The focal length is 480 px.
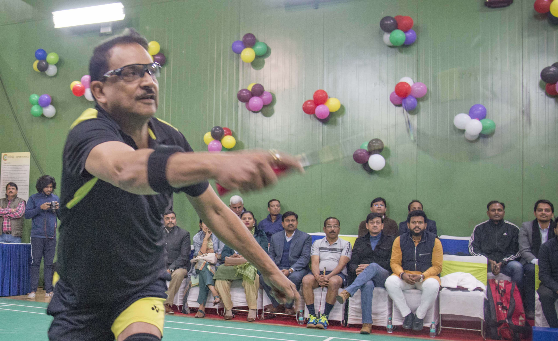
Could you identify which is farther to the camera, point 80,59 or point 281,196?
point 80,59

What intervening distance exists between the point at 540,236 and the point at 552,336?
226 centimetres

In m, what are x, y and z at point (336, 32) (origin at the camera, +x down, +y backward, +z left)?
(-2.72, -9.45, -1.13)

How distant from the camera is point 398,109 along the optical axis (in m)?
8.90

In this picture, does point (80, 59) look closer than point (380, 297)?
No

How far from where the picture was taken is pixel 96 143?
1388 mm

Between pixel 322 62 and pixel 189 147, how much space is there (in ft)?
25.3

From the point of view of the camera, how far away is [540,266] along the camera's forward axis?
6.47m

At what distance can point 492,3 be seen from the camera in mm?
8375

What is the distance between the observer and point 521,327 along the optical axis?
6461 mm

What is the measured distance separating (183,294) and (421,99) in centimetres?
547

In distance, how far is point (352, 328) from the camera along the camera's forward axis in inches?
276

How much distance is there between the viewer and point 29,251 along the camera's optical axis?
31.3 ft

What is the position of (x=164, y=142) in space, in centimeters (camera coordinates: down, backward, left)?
(-12, -201, 48)

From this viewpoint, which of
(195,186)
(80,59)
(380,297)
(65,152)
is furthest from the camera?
(80,59)

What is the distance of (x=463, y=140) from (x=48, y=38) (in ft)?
32.2

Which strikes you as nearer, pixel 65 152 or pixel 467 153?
pixel 65 152

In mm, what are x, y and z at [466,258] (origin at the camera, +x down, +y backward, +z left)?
(1297, -7086, -2765)

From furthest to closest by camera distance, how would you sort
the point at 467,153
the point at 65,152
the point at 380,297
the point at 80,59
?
the point at 80,59 → the point at 467,153 → the point at 380,297 → the point at 65,152

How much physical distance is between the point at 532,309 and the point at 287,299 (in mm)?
6078

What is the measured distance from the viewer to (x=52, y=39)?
11.7 m

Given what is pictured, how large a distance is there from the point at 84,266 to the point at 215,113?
8653 millimetres

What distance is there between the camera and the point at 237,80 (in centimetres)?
1012
